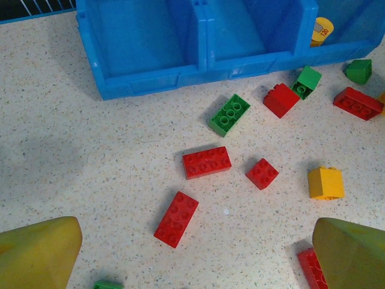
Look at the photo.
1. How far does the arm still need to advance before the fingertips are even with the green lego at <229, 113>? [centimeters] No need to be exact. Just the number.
27
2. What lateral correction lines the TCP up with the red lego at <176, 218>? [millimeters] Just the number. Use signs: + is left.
+24
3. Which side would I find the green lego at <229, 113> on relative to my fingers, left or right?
right
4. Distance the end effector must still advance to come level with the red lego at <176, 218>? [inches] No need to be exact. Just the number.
6
